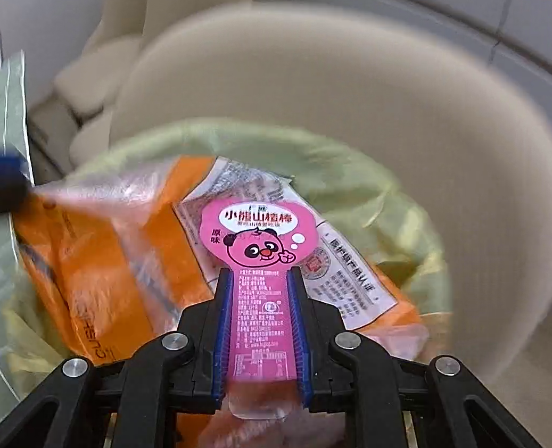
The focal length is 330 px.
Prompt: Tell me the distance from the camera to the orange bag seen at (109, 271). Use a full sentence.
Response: The range from the camera to the orange bag seen at (109, 271) is 12.9 cm.

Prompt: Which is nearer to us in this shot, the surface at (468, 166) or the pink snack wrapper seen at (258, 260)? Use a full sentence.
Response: Comparing the surface at (468, 166) with the pink snack wrapper seen at (258, 260), the nearer to the camera is the pink snack wrapper seen at (258, 260).

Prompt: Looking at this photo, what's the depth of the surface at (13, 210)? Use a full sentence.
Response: Relative to the camera, the surface at (13, 210) sits at a depth of 10.6 cm.

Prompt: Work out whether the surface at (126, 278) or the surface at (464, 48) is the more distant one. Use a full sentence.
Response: Between the surface at (126, 278) and the surface at (464, 48), the more distant from the lens is the surface at (464, 48).

